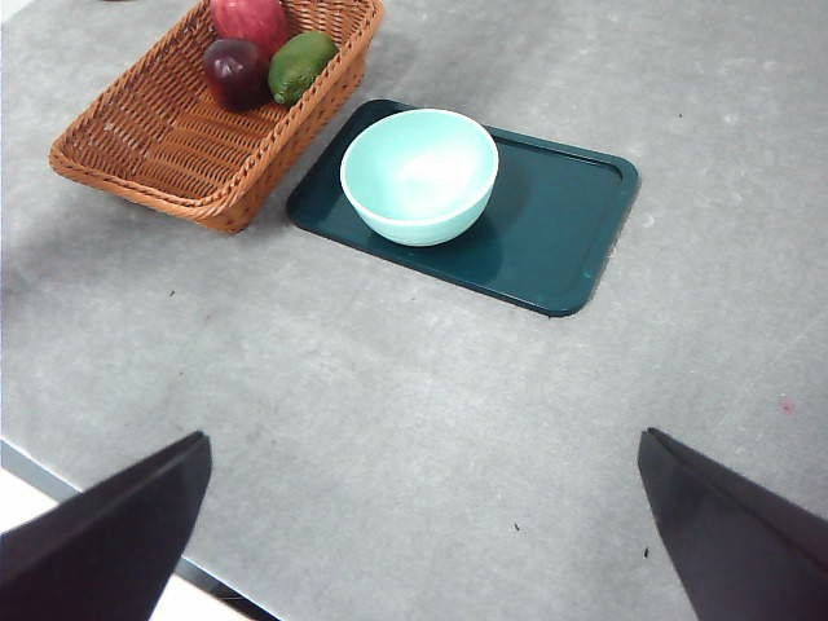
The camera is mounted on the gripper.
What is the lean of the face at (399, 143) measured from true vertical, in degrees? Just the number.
27
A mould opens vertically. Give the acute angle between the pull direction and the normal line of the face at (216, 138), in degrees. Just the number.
2
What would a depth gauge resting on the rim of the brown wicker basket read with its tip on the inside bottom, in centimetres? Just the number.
5.4
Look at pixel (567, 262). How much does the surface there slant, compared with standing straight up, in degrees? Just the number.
89
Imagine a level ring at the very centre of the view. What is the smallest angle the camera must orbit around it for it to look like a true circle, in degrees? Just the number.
32
